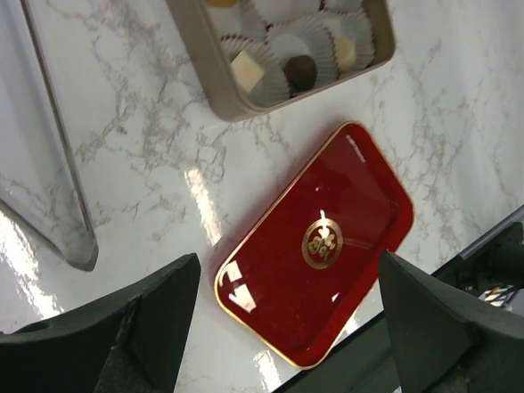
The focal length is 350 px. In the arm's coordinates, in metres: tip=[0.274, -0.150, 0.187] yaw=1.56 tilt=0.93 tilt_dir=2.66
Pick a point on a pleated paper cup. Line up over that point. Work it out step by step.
Pleated paper cup: at (294, 41)
Where the gripper would land: (181, 223)
Gap right in the picture ≈ 0.100 m
Gap up in the picture ≈ 0.165 m
Picture right, in the arm's axes = (cos(yaw), sin(yaw)) = (cos(1.56), sin(1.56)) = (0.011, 1.000)
Picture up, in the arm's axes = (-sin(yaw), cos(yaw)) = (-1.000, 0.011)
Move = gap right * picture right + gap up * picture up = 0.100 * (0.011, 1.000) + 0.165 * (-1.000, 0.011) = (-0.164, 0.102) m
Goal = tip + move = (0.274, -0.150) + (-0.164, 0.102) = (0.110, -0.048) m
Distance to move = sqrt((-0.164)^2 + 0.102^2) = 0.193 m
Lined up to begin with (within 0.02 m)? 0.193 >= 0.02, so no
